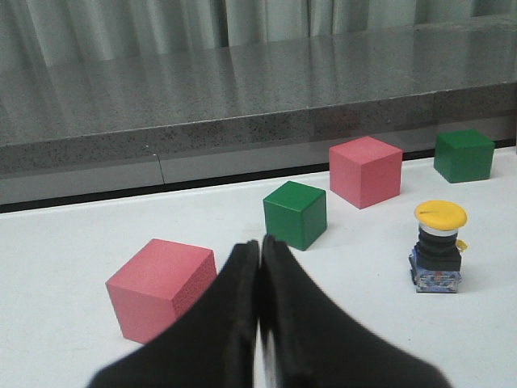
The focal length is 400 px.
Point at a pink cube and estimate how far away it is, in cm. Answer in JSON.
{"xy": [157, 286], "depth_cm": 29.7}
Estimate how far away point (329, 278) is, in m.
0.368
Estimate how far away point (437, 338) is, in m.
0.299
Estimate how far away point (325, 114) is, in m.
0.516
